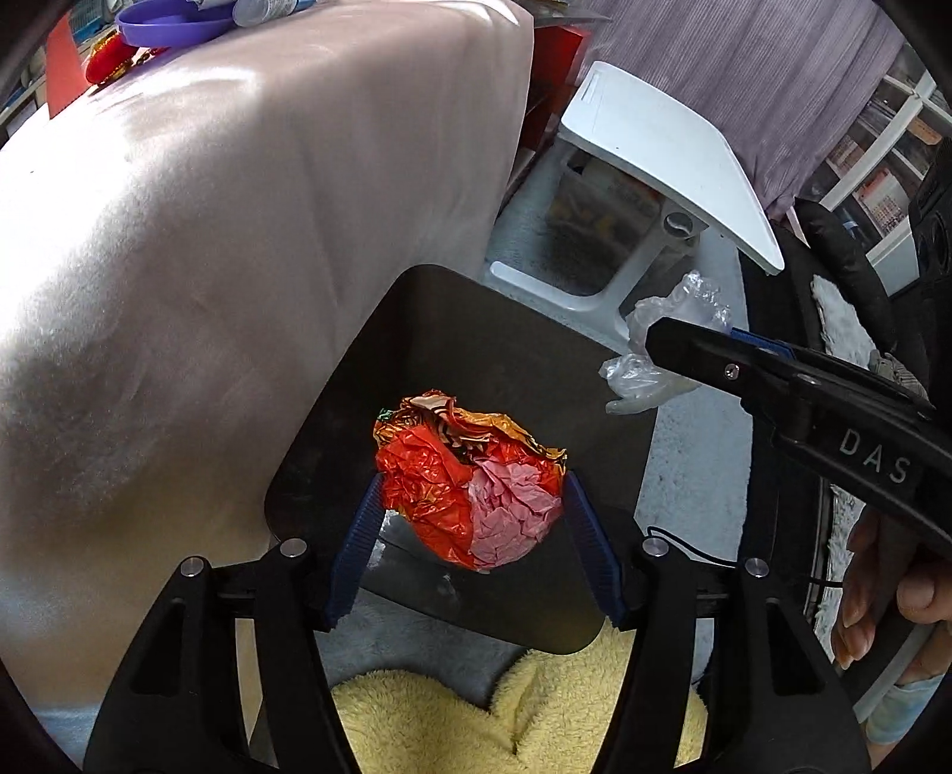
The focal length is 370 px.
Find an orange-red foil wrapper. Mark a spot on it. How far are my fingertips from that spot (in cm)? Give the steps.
Where the fingertips would meet: at (476, 479), depth: about 13.1 cm
Orange-red foil wrapper: at (477, 487), depth: about 9.8 cm
Ahead = object depth - fingertip depth = 9.8 - 13.1 = -3.3 cm
Right of the fingertips: about 0.0 cm
Down from the fingertips: about -0.6 cm
Distance = sqrt(ahead^2 + right^2 + down^2) = sqrt((-3.3)^2 + 0.0^2 + (-0.6)^2) = 3.4 cm
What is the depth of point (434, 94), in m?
0.113
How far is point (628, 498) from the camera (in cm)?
19.9
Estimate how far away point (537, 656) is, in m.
0.289
